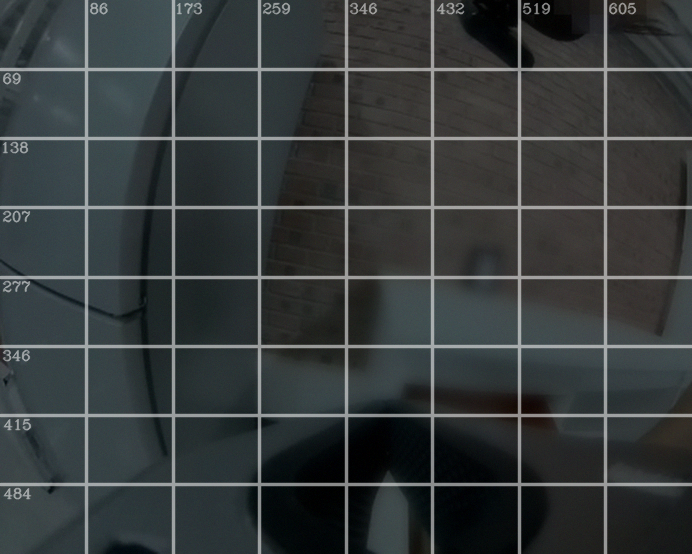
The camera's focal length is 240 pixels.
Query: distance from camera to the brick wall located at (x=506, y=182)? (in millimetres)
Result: Its depth is about 760 mm.
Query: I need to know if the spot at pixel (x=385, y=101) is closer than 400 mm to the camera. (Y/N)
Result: N.
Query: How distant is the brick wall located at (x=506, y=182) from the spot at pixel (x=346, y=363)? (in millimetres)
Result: Looks like 910 mm.
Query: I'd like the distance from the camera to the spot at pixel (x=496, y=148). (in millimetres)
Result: The camera is 745 mm from the spot at pixel (x=496, y=148).
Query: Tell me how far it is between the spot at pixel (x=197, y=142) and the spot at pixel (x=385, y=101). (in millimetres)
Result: About 694 mm apart.
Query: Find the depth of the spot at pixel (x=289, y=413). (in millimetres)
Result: The camera is 916 mm from the spot at pixel (x=289, y=413).
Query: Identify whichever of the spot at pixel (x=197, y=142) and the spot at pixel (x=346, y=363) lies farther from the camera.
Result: The spot at pixel (x=346, y=363) lies farther out.
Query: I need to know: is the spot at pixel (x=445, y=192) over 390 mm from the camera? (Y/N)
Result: Y.
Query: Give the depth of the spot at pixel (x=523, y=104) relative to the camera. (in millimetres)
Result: I'd say 705 mm.
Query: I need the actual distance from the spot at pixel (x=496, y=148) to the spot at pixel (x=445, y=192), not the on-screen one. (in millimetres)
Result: My estimate is 276 mm.
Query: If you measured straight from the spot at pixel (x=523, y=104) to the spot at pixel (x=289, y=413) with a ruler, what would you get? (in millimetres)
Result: Close to 1571 mm.
